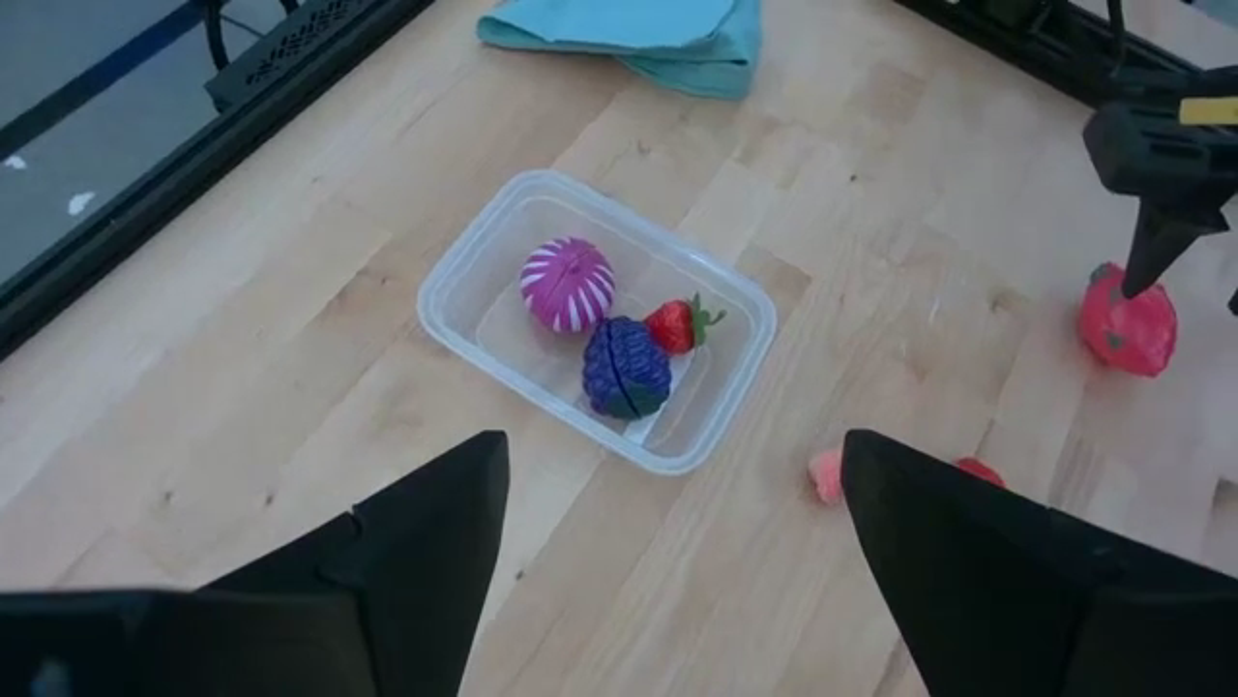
How wide is the pink striped ball near (565, 273), so I know how far to open the claw? Measure in centimetres. That'd be about 5.3 centimeters.
